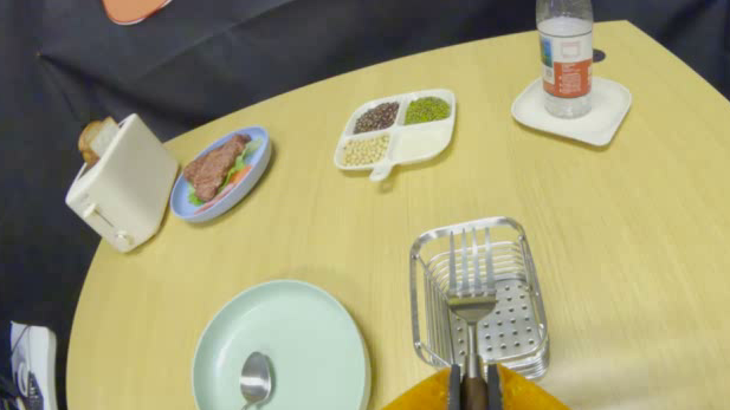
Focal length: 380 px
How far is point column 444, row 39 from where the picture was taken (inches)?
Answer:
Point column 444, row 39 has a depth from the camera of 29.8 in.
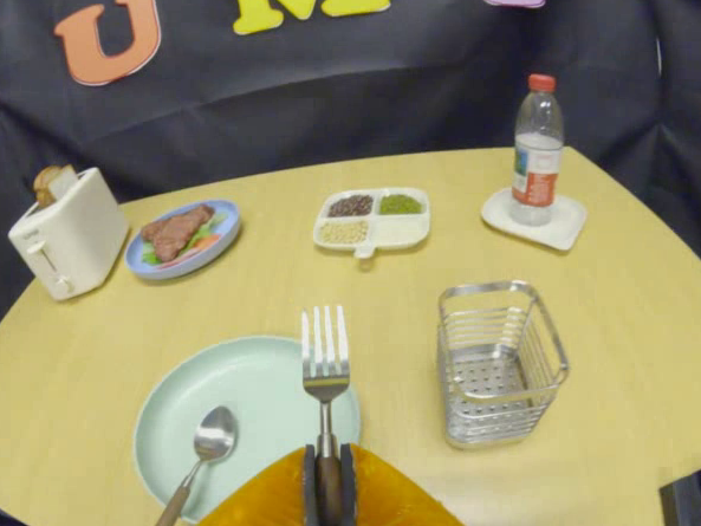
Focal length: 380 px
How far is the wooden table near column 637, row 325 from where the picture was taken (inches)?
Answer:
The wooden table near column 637, row 325 has a depth from the camera of 11.9 in.
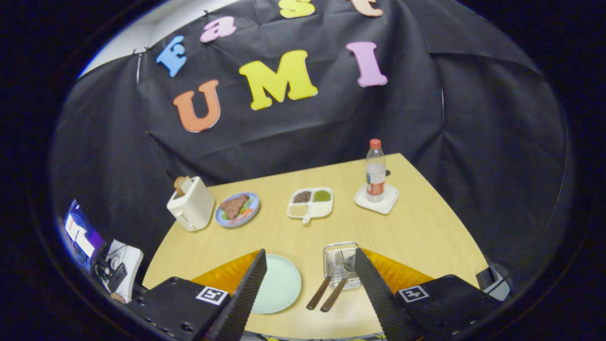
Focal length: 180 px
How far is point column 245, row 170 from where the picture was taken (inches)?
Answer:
Point column 245, row 170 has a depth from the camera of 38.9 in.
